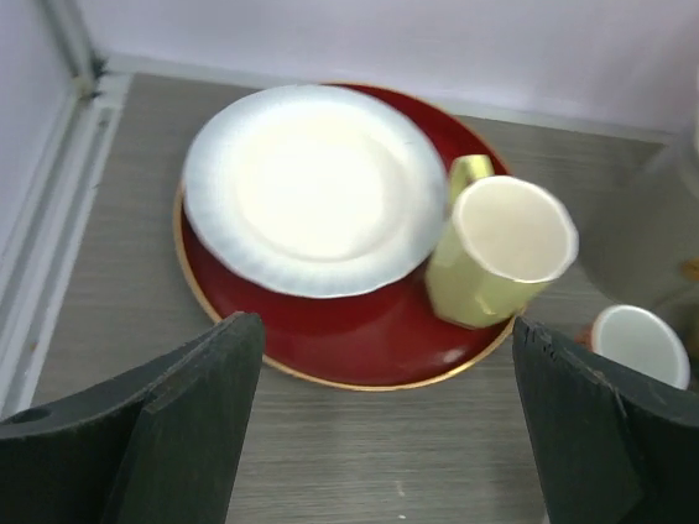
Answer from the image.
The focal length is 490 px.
After mirroring the image left-to-right, is the cup on the left or right side?
Answer: Left.
In standard image coordinates, is the x value of the cup less than half the image width?
Answer: No.
